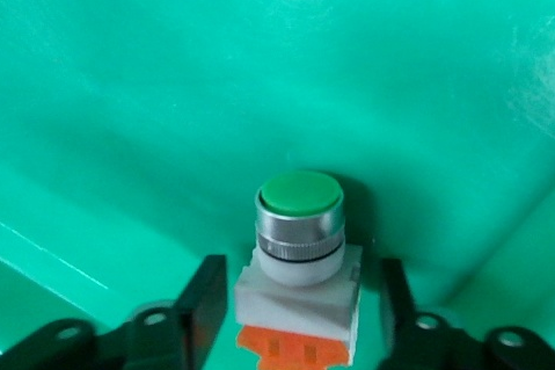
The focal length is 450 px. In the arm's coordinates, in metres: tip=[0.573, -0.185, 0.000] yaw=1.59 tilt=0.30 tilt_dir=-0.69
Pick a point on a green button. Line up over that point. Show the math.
Green button: pixel (298, 280)
Where the gripper would land: (302, 297)
Offset right in the image ≈ 0.005 m
Offset up in the image ≈ 0.026 m
Image right, in the arm's axes = (cos(yaw), sin(yaw)) = (cos(1.59), sin(1.59)) = (-0.019, 1.000)
Image up, in the arm's axes = (-sin(yaw), cos(yaw)) = (-1.000, -0.019)
Move = offset right × image right + offset up × image up = 0.005 × (-0.019, 1.000) + 0.026 × (-1.000, -0.019) = (-0.026, 0.005) m
Target = tip + move = (0.573, -0.185) + (-0.026, 0.005) = (0.547, -0.180) m
Distance to move = √((-0.026)² + 0.005²) = 0.026 m
Lined up already (within 0.02 m)? 0.026 ≥ 0.02, so no
